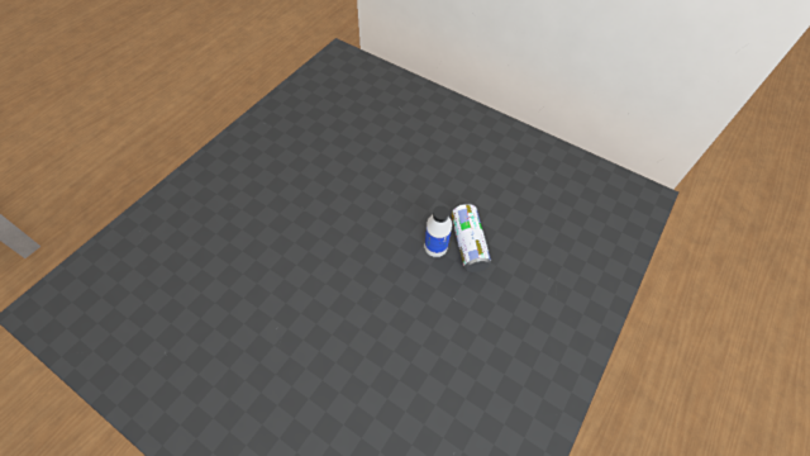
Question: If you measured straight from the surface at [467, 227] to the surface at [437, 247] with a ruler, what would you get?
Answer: 73 millimeters

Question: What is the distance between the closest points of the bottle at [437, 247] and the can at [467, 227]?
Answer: 18 millimeters

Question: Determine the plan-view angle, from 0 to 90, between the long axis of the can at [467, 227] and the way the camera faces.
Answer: 10°

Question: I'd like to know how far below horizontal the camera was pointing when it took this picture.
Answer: 57°

